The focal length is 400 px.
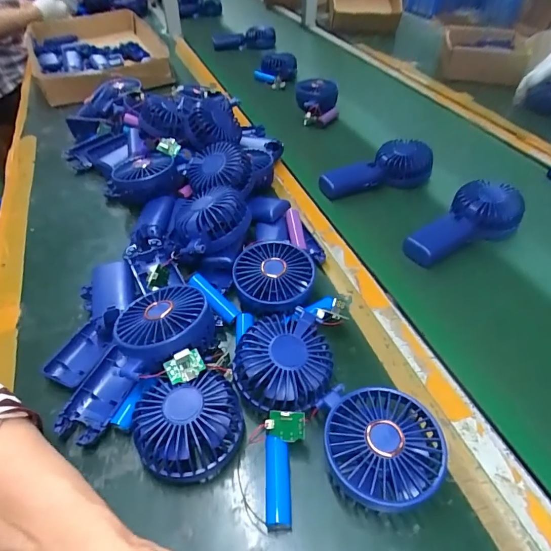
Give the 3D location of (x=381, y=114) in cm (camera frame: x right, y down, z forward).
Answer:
(23.9, -36.4, 91.5)

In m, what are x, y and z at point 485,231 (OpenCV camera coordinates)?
(0.274, -0.057, 0.528)

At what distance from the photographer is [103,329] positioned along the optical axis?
1.348 feet

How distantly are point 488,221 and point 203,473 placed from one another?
45.5 centimetres

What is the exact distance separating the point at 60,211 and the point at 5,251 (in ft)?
0.34

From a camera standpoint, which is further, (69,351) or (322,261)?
(322,261)

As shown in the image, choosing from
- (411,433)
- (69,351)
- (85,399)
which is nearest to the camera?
(411,433)

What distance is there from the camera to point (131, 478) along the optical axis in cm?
32.4

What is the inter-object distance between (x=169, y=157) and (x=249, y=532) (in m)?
0.49

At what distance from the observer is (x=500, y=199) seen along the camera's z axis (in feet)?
1.74

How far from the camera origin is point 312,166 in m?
0.92

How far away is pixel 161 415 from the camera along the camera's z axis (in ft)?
1.02

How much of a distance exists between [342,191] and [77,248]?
38.8 cm

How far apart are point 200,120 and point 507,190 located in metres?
0.44

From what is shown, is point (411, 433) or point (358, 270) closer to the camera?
point (411, 433)

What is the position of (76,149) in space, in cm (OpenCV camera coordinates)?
(-34.8, -21.9, 70.5)

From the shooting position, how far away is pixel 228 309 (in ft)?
1.40

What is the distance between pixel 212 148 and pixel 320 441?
40.0 centimetres

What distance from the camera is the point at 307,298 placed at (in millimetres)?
417

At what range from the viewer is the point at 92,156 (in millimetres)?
693

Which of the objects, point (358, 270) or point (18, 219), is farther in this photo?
point (18, 219)

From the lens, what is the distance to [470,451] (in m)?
0.33

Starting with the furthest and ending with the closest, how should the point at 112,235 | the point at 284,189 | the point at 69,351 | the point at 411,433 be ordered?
the point at 284,189 → the point at 112,235 → the point at 69,351 → the point at 411,433
